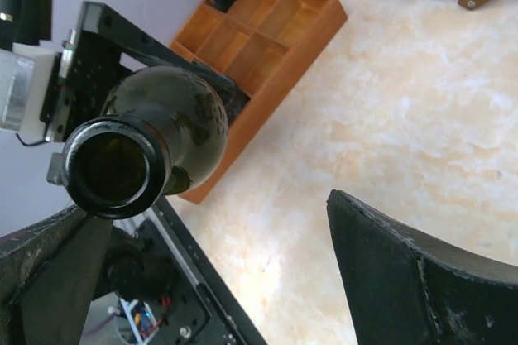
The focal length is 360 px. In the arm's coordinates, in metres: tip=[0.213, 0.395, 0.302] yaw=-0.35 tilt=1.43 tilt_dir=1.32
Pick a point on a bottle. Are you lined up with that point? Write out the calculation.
Bottle: at (143, 152)
Going straight down, the gripper lands at: (384, 291)
Error right in the picture ≈ 0.013 m (as if seen from straight overhead; perspective puts the point's pixel left of the landing spot)
Error up in the picture ≈ -0.008 m (as if seen from straight overhead; perspective puts the point's pixel above the landing spot)
Picture right, in the arm's axes = (cos(yaw), sin(yaw)) = (cos(-0.35), sin(-0.35)) = (0.939, -0.343)
Picture up, in the arm's axes = (-sin(yaw), cos(yaw)) = (0.343, 0.939)
Move = error right × picture right + error up × picture up = 0.013 × (0.939, -0.343) + (-0.008) × (0.343, 0.939) = (0.009, -0.012) m
New position = tip + move = (0.213, 0.395) + (0.009, -0.012) = (0.222, 0.383) m
Length of the move = √(0.009² + (-0.012)²) = 0.015 m
Lined up (within 0.02 m)? 0.015 < 0.02, so yes
